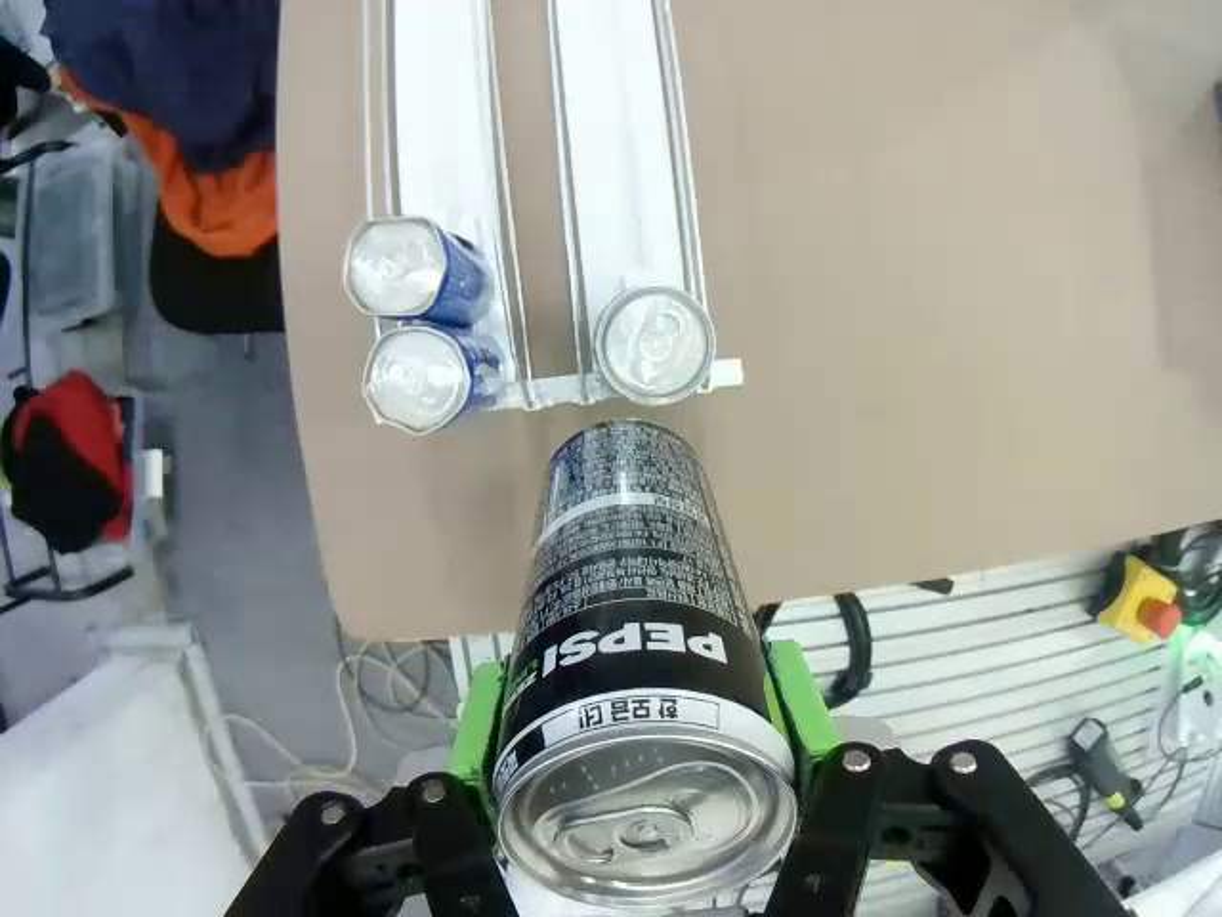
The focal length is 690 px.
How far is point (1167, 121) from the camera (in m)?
0.41
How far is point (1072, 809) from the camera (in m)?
0.70
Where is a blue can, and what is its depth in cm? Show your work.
Position in the image: (430, 373)
Edge pixels: (424, 432), (443, 326)
Span in pixels = sqrt((443 - 424)^2 + (432 - 326)^2) = 108 px
Actual span ≈ 5.0 cm
Depth = focal length * actual span / span in pixels = 690 * 5.0 / 108 = 31.9 cm
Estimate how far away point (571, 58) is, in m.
0.40
